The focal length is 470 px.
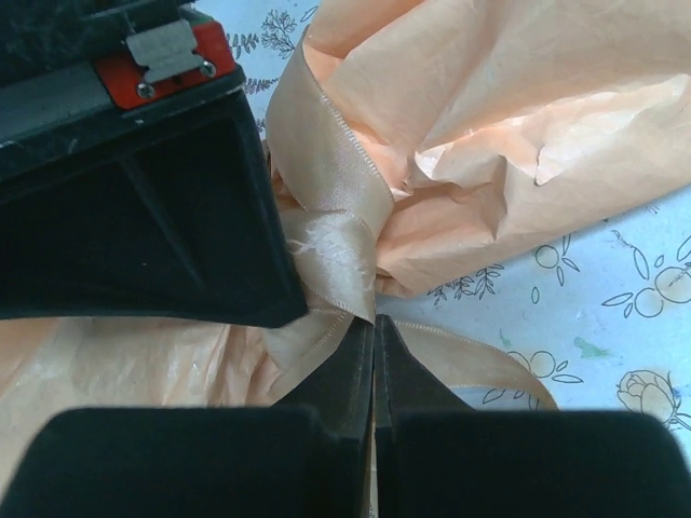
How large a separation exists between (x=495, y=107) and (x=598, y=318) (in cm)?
8.7

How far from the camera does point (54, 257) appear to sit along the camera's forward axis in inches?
4.00

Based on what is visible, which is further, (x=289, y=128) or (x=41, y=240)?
(x=289, y=128)

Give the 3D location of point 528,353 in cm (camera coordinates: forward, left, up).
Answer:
(16.5, -6.7, -3.5)

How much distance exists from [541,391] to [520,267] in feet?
0.149

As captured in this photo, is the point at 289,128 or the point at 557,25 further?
the point at 289,128

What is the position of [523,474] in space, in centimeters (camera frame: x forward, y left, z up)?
(3.0, -1.2, -1.4)

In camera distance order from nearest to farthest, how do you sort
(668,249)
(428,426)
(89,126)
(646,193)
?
(428,426) < (89,126) < (646,193) < (668,249)

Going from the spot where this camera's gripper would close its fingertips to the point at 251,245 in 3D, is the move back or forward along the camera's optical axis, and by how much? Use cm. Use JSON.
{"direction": "back", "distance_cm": 2.9}

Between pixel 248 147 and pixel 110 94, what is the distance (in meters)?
0.029

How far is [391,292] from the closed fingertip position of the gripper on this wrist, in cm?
1.4

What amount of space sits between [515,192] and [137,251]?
0.093 metres

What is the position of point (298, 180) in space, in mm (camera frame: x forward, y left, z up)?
(144, 14, 24)

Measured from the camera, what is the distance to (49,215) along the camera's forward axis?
3.77 inches

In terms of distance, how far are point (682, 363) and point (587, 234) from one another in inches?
2.06

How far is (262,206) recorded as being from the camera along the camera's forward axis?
0.112 m

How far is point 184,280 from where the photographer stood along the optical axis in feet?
0.388

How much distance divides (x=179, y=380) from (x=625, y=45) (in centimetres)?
16.0

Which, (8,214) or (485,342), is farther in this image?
(485,342)

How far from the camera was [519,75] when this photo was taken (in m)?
0.109

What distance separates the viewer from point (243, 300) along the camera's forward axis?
13.0cm

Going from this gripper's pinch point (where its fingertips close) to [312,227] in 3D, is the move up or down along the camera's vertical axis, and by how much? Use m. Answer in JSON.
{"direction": "up", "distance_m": 0.029}

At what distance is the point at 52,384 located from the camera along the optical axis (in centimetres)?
14.4

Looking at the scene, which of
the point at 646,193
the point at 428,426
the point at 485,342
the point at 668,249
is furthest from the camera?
the point at 485,342

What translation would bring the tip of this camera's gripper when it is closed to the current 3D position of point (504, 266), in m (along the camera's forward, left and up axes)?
(0.020, -0.049, 0.018)

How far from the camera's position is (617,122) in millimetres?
112

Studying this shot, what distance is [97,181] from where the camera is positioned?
0.095 meters
